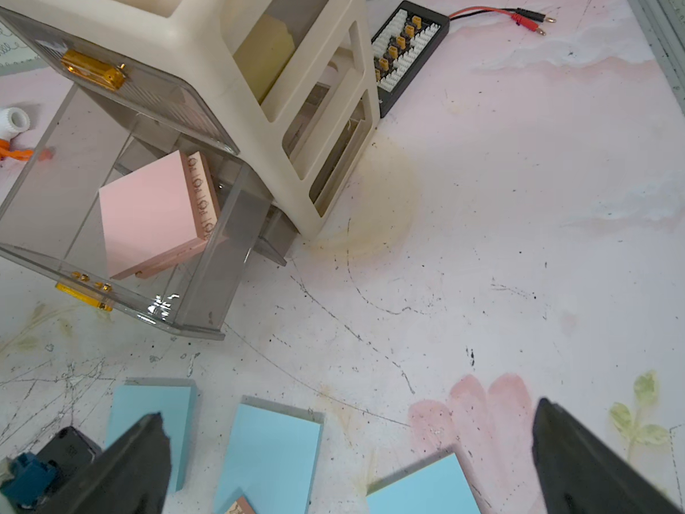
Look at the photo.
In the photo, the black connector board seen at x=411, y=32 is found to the right of the gripper.
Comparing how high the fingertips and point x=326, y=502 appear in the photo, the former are higher.
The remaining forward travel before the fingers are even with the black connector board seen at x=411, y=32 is 43.8 centimetres.
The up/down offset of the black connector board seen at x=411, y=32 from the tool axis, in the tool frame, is 6.2 centimetres up.
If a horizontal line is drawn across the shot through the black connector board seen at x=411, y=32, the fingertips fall below it.
